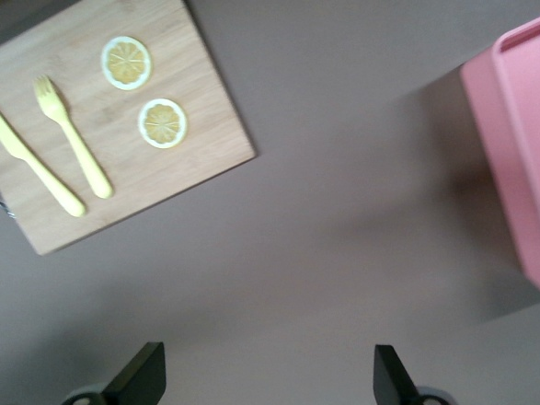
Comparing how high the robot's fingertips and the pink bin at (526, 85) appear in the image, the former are lower.
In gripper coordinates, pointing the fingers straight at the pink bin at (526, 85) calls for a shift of 28.8 cm to the right and 19.2 cm up.
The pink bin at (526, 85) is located 44.4 cm from the end effector's fingertips.
